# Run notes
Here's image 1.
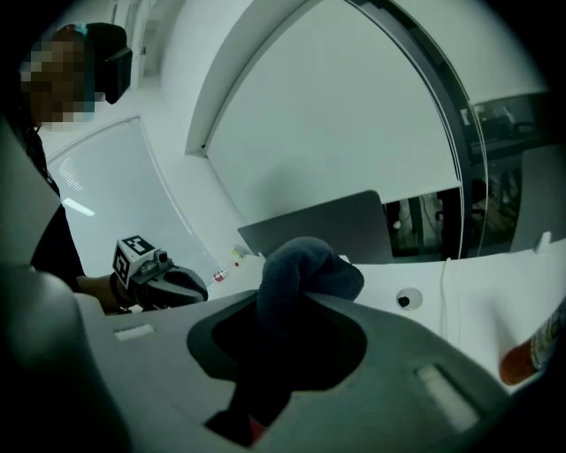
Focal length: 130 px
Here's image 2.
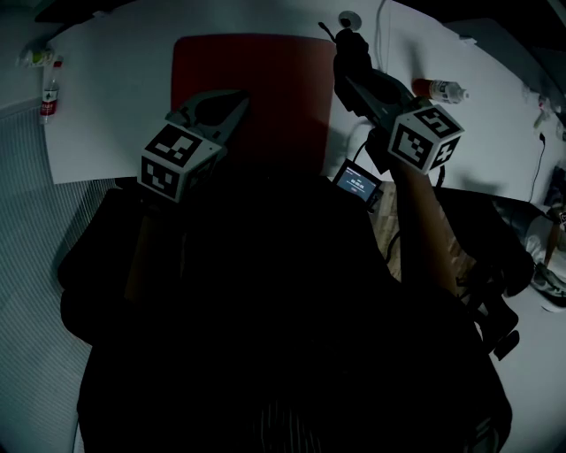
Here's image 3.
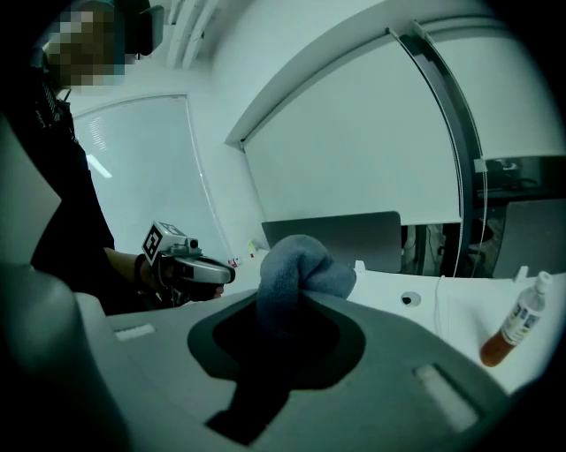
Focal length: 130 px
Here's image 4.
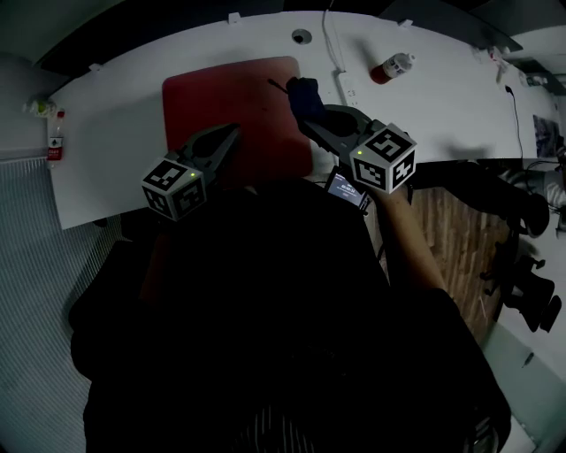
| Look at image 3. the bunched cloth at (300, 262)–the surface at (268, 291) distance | 0.03 metres. |
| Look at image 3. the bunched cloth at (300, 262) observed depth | 0.10 metres. |
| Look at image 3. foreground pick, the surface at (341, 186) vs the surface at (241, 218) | The surface at (341, 186). |
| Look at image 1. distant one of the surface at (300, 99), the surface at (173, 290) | The surface at (300, 99). |
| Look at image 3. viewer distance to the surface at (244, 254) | 1.05 metres. |
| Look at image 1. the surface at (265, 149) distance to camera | 0.59 metres. |
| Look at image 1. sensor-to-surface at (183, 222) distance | 0.81 metres. |
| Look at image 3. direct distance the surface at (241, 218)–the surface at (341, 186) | 0.78 metres. |
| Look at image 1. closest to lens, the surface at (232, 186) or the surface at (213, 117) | The surface at (213, 117). |
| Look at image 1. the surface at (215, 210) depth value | 0.94 metres. |
